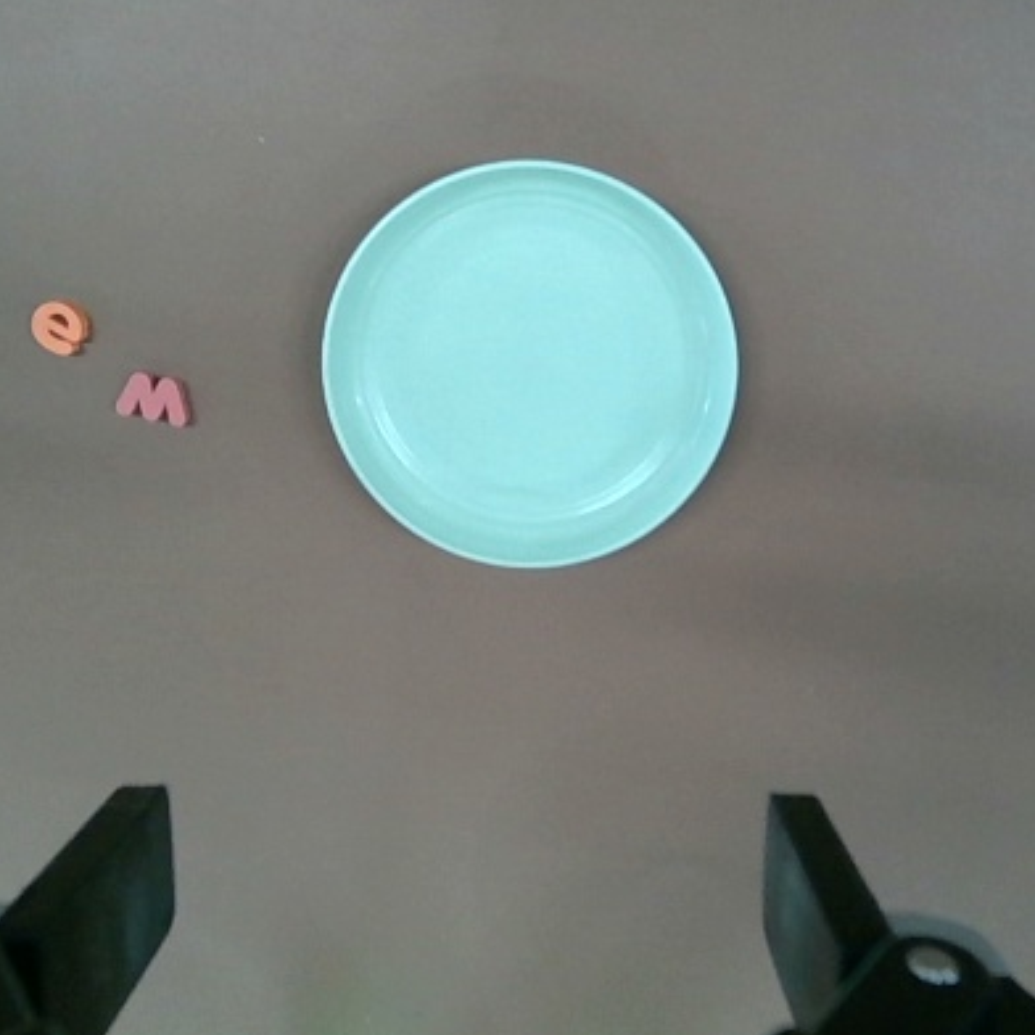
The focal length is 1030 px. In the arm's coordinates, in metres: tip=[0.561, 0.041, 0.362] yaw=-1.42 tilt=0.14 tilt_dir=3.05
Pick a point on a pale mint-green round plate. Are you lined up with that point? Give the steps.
Pale mint-green round plate: at (529, 347)
Where the gripper would land: (539, 385)
Gap right in the picture ~ -0.005 m
Gap up in the picture ~ 0.019 m
Picture right, in the arm's axes = (cos(yaw), sin(yaw)) = (cos(-1.42), sin(-1.42)) = (0.150, -0.989)
Picture up, in the arm's axes = (-sin(yaw), cos(yaw)) = (0.989, 0.150)
Move = gap right * picture right + gap up * picture up = -0.005 * (0.150, -0.989) + 0.019 * (0.989, 0.150) = (0.018, 0.008) m
Target = tip + move = (0.561, 0.041) + (0.018, 0.008) = (0.579, 0.049) m
Distance to move = sqrt(0.018**2 + 0.008**2) = 0.01970 m
Lined up (within 0.02 m)? 0.01970 < 0.02, so yes
